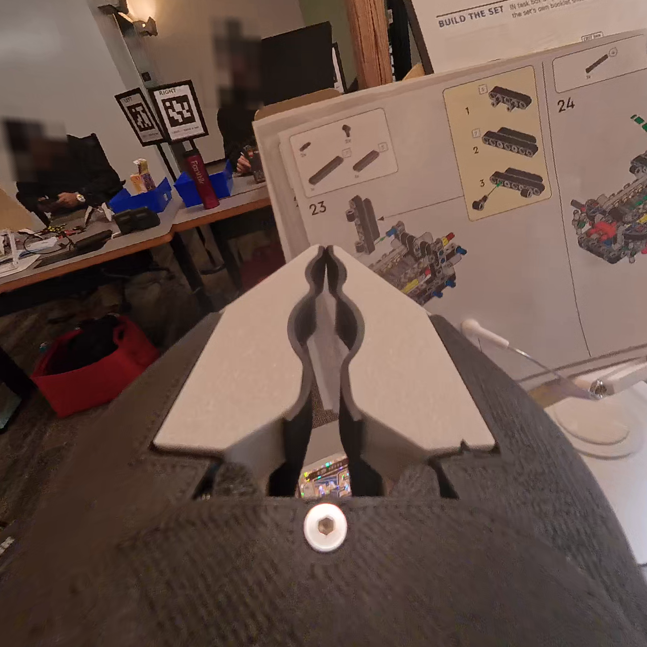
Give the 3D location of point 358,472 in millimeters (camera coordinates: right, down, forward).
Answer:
(37, 152, 401)

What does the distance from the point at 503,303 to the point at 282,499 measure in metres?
0.204

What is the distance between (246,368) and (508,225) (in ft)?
0.628

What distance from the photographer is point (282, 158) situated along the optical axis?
0.643ft

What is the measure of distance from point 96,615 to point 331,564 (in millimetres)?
28

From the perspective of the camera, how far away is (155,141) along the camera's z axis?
7.048 feet

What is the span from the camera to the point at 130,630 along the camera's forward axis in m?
0.046

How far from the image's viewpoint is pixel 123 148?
3.553m

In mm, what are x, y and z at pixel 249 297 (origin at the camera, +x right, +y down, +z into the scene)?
(-21, -8, 102)

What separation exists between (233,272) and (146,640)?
1860 mm

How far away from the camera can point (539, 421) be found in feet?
0.235

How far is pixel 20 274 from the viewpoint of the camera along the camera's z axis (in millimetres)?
1329

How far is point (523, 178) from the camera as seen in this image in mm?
200

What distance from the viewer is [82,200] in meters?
2.109

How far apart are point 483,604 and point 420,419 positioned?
2.9cm

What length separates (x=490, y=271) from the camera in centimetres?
21.4

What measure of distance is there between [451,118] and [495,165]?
3.8cm

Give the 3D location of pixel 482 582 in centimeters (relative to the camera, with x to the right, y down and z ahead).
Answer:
(2.0, 3.2, 4.9)
